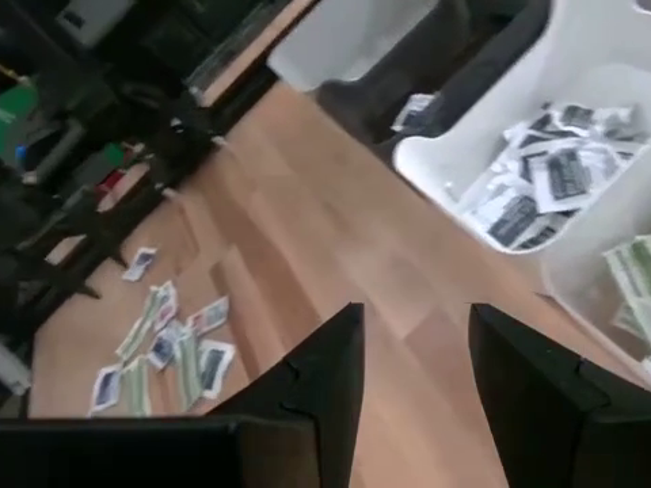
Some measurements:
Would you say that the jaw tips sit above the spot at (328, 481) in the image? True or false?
true
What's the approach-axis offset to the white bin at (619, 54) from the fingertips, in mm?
259 millimetres
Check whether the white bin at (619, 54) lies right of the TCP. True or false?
true
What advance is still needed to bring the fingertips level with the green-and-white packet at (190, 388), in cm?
24.7 centimetres
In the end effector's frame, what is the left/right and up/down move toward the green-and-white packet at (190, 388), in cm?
left: 19.4 centimetres and down: 22.3 centimetres
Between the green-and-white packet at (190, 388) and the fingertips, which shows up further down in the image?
the green-and-white packet at (190, 388)
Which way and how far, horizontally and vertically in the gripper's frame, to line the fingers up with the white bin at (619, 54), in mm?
right: 167 millimetres and up: 73 millimetres
